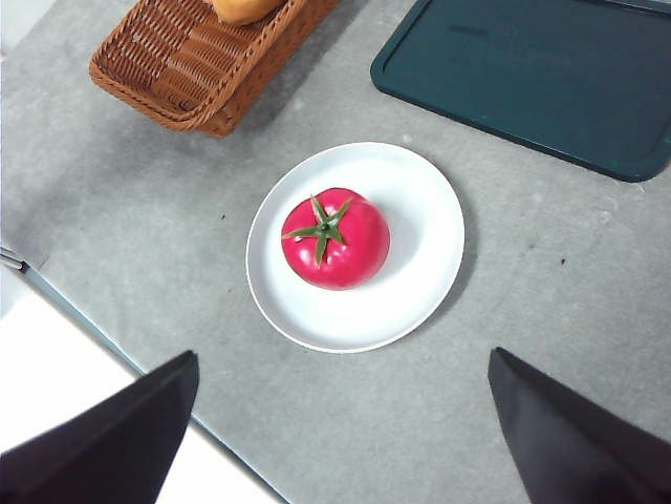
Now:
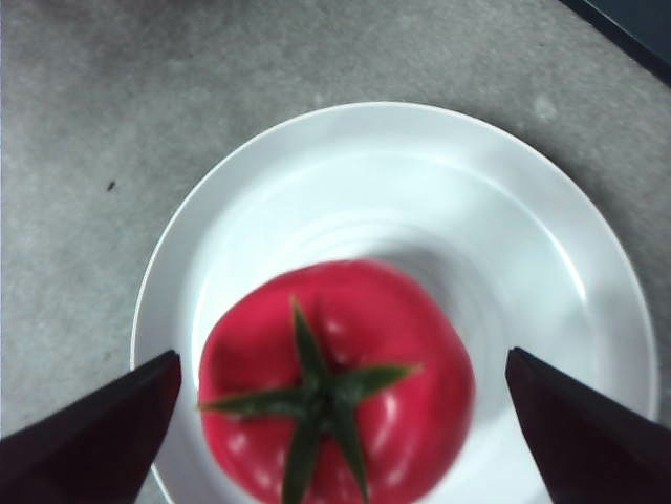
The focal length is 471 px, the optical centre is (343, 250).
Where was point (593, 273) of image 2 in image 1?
[435, 186]
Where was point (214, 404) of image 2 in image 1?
[287, 236]
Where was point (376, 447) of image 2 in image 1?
[352, 233]
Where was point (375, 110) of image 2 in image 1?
[338, 151]
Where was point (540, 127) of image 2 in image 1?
[407, 145]
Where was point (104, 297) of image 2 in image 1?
[225, 265]
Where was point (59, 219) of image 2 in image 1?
[198, 238]
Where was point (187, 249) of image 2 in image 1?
[265, 226]
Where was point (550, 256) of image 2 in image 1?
[419, 187]
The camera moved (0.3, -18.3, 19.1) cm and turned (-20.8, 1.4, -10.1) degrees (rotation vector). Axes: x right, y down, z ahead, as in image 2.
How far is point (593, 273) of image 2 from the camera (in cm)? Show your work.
In image 1: (435, 186)
Lens distortion: small
With the camera's turn undone = (435, 186) rotated by (20.8, -1.4, 10.1) degrees = (460, 15)
Disparity in y = 15 − 273 = -258 px
Pixels from centre = 15 − 250 = -235 px
Depth = (focal length × move down − pixels from centre × move ahead) ÷ disparity = (471 × (-18.3) − (-235) × 19.1) ÷ (-258) = (-8619.3 − (-4488.5)) ÷ (-258) = -4130.8 ÷ (-258) = 16.0 cm
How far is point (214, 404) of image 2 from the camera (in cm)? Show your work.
In image 1: (287, 236)
Lens distortion: small
With the camera's turn undone = (287, 236) rotated by (20.8, -1.4, 10.1) degrees = (290, 43)
Disparity in y = 43 − 404 = -361 px
Pixels from centre = 43 − 250 = -207 px
Depth = (focal length × move down − pixels from centre × move ahead) ÷ disparity = (471 × (-18.3) − (-207) × 19.1) ÷ (-361) = (-8619.3 − (-3953.7)) ÷ (-361) = -4665.6 ÷ (-361) = 12.9 cm
